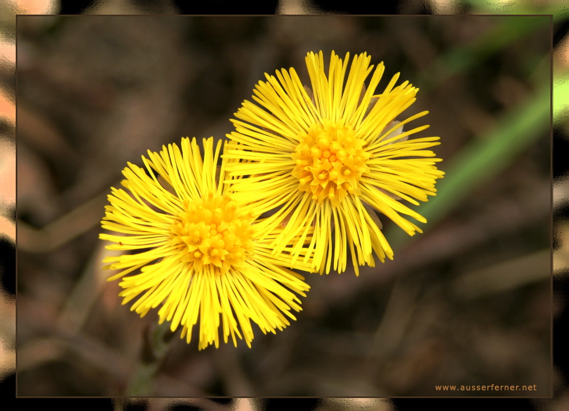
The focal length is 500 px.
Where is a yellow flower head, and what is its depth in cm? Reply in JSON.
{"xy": [331, 159], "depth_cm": 5.0}
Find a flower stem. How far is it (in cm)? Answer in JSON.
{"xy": [150, 359], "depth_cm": 6.1}
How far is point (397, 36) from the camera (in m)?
0.064
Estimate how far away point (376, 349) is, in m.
0.069
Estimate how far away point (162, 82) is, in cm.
6.7
